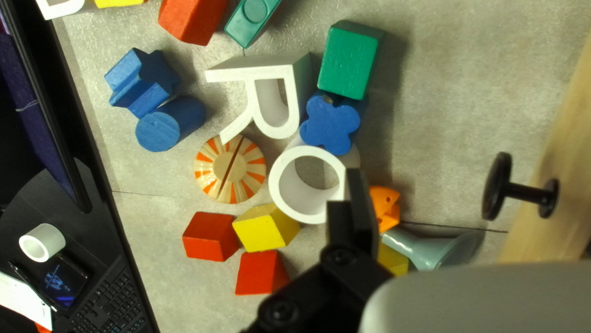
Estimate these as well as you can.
Question: what depth is the spot at pixel column 17, row 296 at
Use mm.
Answer: 953 mm

Question: what depth is the spot at pixel column 553, row 56 at
Use mm.
Answer: 242 mm

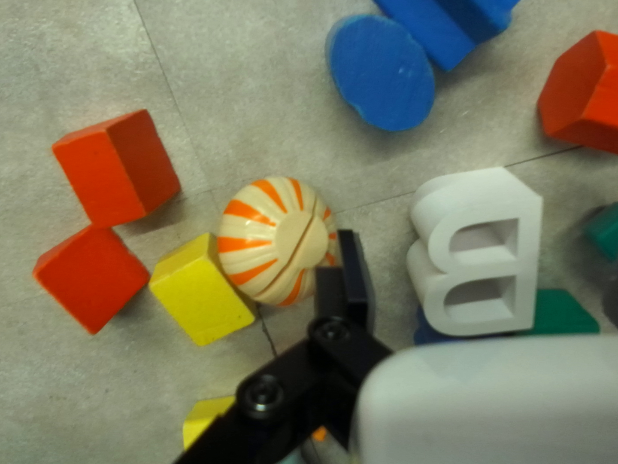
Question: what depth is the spot at pixel column 69, row 198 at
Use mm.
Answer: 223 mm

Question: what depth is the spot at pixel column 105, row 328 at
Use mm.
Answer: 255 mm

